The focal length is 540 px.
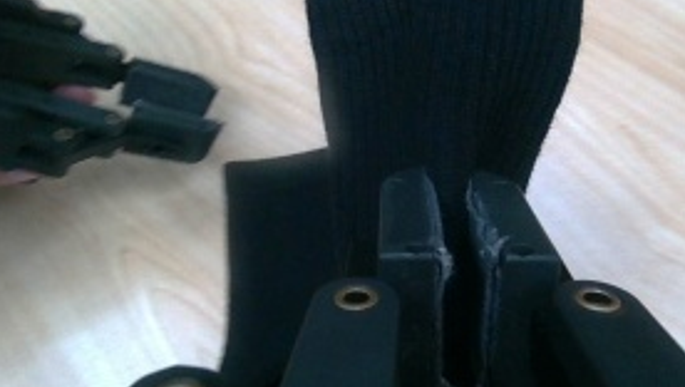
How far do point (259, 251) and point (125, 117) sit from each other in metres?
0.08

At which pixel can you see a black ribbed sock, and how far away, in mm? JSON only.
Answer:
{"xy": [450, 53], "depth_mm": 105}

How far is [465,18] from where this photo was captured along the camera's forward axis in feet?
0.34

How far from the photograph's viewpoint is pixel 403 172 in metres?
0.10

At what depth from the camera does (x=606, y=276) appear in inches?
9.27

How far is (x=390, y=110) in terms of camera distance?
108 millimetres

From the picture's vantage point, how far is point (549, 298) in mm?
73

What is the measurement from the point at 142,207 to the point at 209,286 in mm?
59

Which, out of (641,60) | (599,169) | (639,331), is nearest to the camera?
(639,331)

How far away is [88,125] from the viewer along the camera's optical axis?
21.8 cm

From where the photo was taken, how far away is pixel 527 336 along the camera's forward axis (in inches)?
3.04

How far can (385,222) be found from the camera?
0.09 meters

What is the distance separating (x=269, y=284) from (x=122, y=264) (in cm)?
7.6

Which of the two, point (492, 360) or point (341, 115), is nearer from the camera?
point (492, 360)

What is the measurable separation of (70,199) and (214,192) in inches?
3.04

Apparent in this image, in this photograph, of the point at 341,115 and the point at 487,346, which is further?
the point at 341,115

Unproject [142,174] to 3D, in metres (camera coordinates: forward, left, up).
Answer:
(0.294, 0.104, 0.010)

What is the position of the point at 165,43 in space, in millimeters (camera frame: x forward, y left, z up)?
(333, 106, 90)
